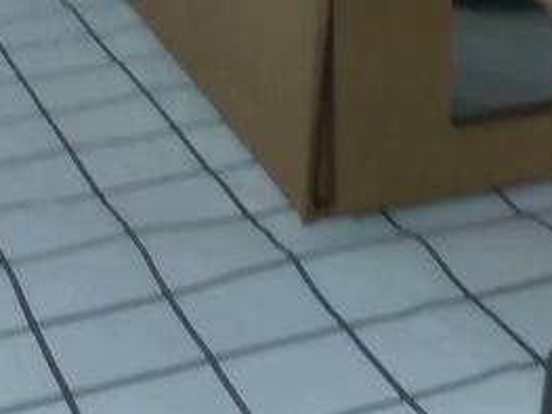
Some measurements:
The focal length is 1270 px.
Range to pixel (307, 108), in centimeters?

About 45.9 centimeters.

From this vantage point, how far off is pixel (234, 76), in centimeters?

About 53.0 centimeters.

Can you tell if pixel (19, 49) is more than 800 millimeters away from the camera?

Nope.

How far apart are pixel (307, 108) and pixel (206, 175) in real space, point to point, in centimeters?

About 7.2 centimeters.

